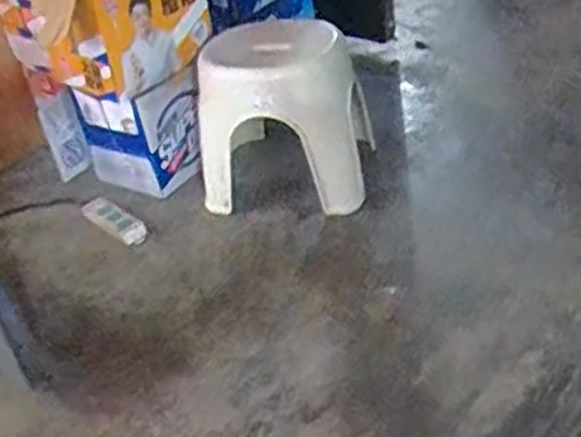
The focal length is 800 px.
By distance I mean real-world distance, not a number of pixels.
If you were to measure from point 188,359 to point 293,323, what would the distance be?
190 millimetres

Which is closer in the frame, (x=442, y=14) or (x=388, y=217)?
(x=388, y=217)

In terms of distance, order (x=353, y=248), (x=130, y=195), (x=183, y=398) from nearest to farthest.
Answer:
(x=183, y=398), (x=353, y=248), (x=130, y=195)

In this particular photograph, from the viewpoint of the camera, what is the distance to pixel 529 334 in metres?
1.27

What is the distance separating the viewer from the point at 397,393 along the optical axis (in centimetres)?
124.2

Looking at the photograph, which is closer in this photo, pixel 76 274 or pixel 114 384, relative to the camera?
pixel 114 384

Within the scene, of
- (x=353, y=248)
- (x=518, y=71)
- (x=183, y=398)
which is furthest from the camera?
(x=518, y=71)

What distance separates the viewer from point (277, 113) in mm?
1550

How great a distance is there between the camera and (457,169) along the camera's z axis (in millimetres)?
1752

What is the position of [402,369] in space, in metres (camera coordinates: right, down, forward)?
(0.179, 0.242, 1.282)

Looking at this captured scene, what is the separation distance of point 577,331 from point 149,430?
69.3 centimetres

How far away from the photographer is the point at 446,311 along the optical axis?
136.1 cm

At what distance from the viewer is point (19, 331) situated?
1.26 metres

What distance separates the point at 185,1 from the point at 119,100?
0.830 ft

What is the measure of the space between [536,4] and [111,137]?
139.8 cm

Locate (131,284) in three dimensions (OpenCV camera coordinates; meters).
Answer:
(-0.309, 0.129, 1.571)

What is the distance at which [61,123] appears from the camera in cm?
180.9

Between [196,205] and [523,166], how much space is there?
71.1 centimetres

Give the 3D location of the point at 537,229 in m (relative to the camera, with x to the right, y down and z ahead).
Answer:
(0.482, 0.021, 1.554)

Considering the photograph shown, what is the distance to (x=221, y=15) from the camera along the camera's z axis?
184.7cm

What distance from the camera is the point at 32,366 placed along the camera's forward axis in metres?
1.32

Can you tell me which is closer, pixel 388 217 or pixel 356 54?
pixel 388 217

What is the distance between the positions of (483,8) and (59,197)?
4.518 feet
